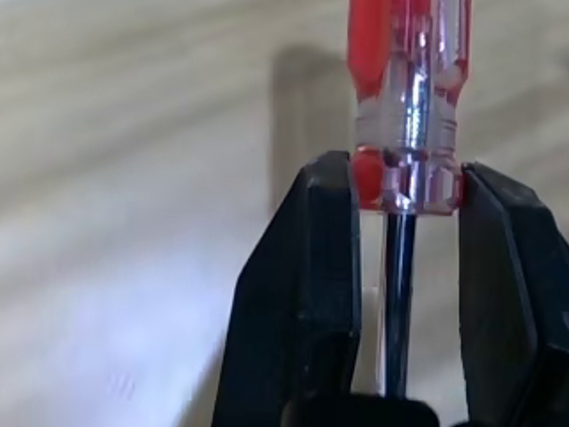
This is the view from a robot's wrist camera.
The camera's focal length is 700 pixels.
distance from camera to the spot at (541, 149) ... 19.7cm.
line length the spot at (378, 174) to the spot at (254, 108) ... 8.6cm.
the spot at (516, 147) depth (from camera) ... 19.7cm.
